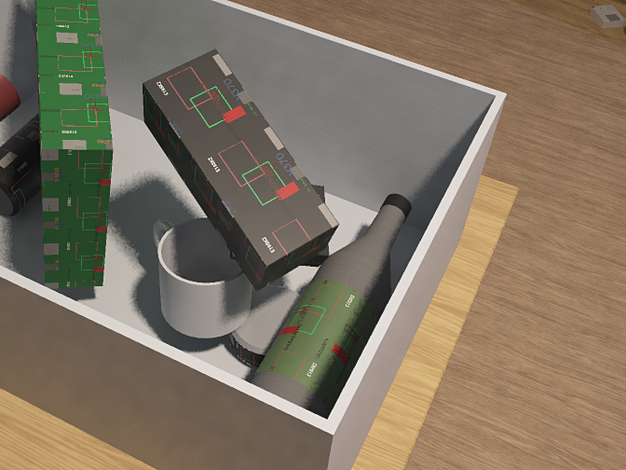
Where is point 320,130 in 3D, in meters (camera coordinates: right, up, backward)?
(0.009, 0.119, -0.881)

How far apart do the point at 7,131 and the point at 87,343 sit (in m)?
0.503

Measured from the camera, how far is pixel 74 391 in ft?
2.185

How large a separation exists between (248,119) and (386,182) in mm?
270

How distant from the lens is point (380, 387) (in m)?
0.685

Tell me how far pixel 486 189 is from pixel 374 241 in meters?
0.254

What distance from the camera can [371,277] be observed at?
73.9 centimetres

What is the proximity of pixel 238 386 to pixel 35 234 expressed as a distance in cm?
45.3

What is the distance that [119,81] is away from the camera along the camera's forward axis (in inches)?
38.56

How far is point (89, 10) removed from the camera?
72.8cm

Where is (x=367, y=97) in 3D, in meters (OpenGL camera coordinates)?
(0.057, 0.145, -0.818)

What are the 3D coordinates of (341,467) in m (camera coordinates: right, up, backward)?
(0.023, -0.189, -0.633)

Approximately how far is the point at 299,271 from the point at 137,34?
0.338 metres

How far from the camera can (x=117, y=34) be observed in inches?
36.31

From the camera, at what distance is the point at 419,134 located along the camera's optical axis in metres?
0.821

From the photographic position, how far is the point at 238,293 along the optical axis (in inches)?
28.51

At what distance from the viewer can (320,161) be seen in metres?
0.916

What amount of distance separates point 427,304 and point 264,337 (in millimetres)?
179
